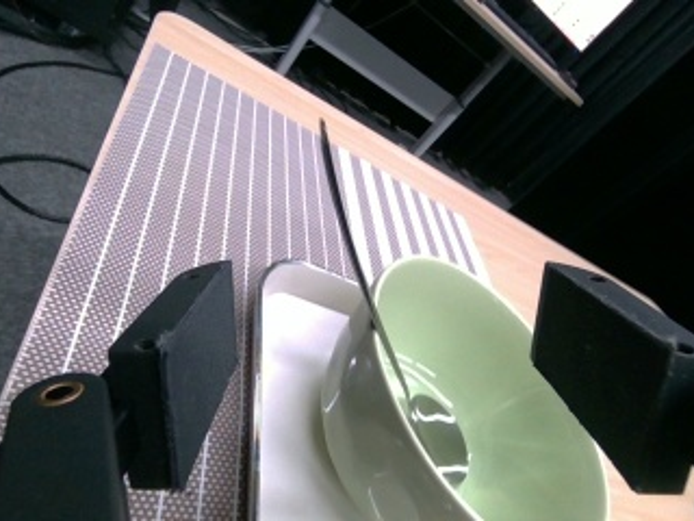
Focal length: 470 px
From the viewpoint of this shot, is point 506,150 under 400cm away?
Yes
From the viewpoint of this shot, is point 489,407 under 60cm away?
Yes
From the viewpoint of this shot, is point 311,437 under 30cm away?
Yes
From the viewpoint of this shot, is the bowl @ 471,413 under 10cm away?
No
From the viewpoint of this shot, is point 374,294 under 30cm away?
Yes
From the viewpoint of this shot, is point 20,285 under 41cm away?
No
